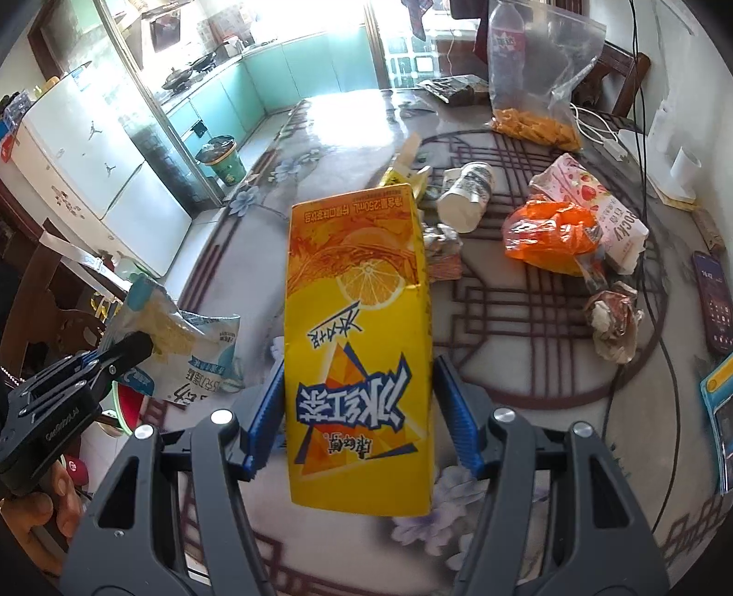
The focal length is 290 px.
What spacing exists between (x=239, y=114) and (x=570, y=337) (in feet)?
9.118

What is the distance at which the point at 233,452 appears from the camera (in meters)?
0.066

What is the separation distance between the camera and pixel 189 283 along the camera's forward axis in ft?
1.145

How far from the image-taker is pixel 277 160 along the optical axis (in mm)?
450

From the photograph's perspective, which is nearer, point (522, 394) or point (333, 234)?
point (333, 234)

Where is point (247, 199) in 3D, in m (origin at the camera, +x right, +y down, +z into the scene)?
(-0.191, -0.157, 0.410)

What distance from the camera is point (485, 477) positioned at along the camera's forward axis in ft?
0.208

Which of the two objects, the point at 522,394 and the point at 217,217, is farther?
the point at 217,217

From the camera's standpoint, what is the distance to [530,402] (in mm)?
204

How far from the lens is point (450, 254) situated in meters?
0.242

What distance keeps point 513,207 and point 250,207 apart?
1.223 ft

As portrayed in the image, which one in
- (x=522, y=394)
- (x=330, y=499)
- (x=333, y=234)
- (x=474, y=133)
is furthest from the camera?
(x=474, y=133)

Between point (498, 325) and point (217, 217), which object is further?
point (217, 217)

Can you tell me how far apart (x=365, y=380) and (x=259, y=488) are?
8.35 inches

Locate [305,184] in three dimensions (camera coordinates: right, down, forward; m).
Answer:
(-0.091, -0.168, 0.394)

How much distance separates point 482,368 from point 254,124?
9.535ft

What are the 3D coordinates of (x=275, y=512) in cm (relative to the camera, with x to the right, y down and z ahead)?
(-8.2, 19.8, 19.5)

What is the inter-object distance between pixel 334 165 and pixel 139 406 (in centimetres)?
61.5

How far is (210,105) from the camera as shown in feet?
5.319

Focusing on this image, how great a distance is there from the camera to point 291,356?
0.348ft

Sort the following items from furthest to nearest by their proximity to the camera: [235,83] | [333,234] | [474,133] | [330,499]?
1. [235,83]
2. [474,133]
3. [333,234]
4. [330,499]

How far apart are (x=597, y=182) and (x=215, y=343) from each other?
40.7 cm

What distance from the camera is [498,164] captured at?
0.344 meters
